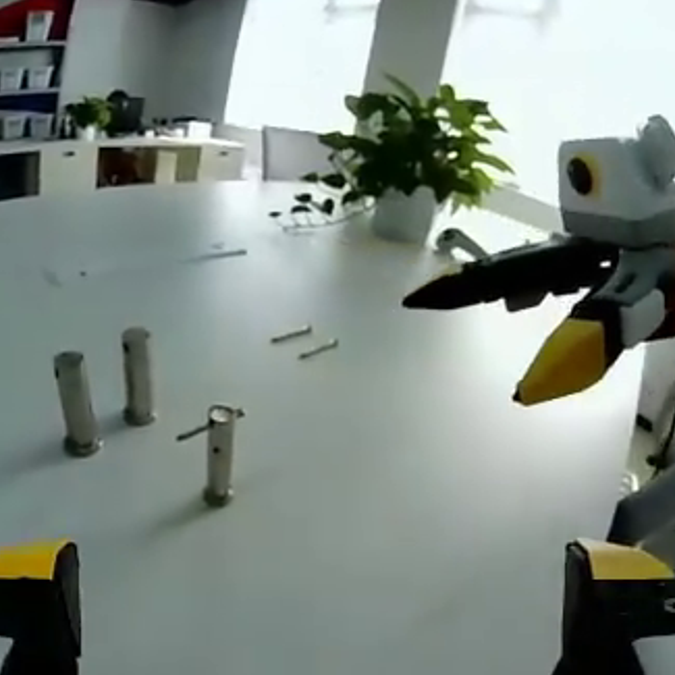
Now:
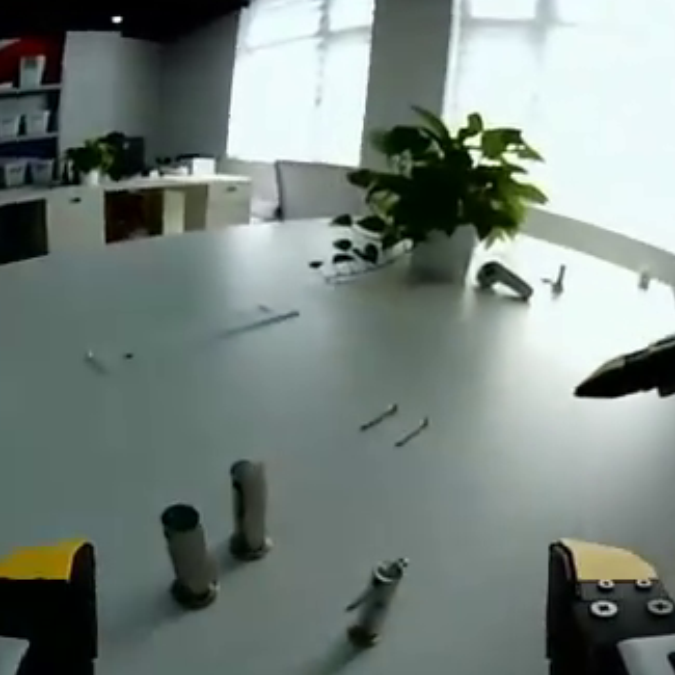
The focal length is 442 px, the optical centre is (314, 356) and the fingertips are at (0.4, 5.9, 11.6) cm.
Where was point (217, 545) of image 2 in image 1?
[112, 413]
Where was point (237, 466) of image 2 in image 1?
[128, 332]
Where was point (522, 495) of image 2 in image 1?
[412, 408]
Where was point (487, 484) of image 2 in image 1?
[381, 398]
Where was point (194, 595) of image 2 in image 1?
[79, 444]
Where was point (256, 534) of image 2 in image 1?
[142, 403]
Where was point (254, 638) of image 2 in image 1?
[122, 490]
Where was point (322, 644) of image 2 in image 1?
[179, 502]
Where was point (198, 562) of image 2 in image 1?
[82, 408]
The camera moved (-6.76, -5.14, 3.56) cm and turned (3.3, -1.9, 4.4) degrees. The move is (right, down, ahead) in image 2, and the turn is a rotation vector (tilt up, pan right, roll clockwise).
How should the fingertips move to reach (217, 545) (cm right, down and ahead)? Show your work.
In image 1: (112, 413)
Lens distortion: too large to triangulate
Depth by eye ≈ 25.5 cm
Right of the camera ≈ -6.1 cm
Down from the camera ≈ 11.9 cm
From the fingertips = (right, down, depth) - fingertips = (-6.1, 11.9, 25.5) - (0.4, 5.9, 11.6) = (-6.5, 6.0, 13.9) cm
Between the fingers? no
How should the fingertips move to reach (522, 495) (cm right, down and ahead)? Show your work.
In image 1: (412, 408)
Lens distortion: too large to triangulate
Depth by eye ≈ 31.6 cm
Right of the camera ≈ 16.8 cm
Down from the camera ≈ 11.2 cm
From the fingertips = (right, down, depth) - fingertips = (16.8, 11.2, 31.6) - (0.4, 5.9, 11.6) = (16.4, 5.3, 20.0) cm
Between the fingers? no
